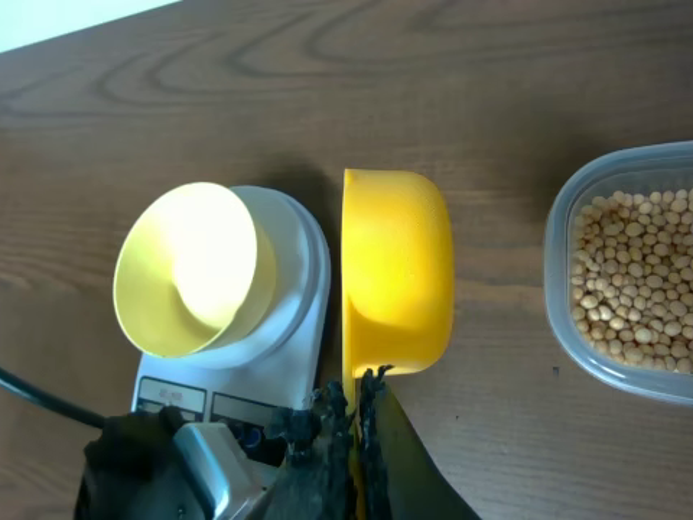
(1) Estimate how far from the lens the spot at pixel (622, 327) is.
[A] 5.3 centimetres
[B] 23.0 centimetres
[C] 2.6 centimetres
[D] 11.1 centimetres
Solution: B
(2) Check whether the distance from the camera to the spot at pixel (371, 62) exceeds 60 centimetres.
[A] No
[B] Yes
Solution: A
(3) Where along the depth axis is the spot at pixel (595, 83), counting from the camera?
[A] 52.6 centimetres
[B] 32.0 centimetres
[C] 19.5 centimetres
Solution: B
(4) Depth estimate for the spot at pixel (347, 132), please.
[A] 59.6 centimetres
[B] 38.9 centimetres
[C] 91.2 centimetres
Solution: B
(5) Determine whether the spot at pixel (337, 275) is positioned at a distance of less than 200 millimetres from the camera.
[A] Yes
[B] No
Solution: B
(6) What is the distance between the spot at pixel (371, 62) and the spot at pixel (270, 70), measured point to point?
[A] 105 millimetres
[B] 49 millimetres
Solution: A
